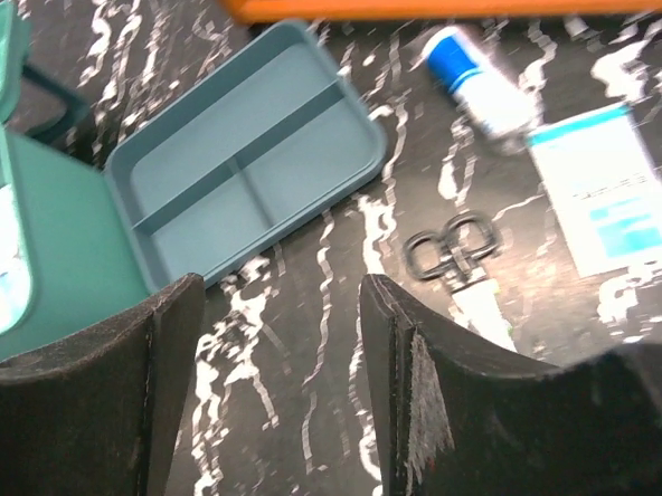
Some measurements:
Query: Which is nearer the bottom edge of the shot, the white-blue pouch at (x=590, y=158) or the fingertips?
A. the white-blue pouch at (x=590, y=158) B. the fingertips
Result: B. the fingertips
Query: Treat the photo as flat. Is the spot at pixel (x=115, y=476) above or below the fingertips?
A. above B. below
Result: B. below
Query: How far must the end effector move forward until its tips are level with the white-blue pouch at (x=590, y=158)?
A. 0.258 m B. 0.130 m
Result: B. 0.130 m
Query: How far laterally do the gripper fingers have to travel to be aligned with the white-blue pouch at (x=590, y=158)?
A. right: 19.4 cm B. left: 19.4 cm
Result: A. right: 19.4 cm
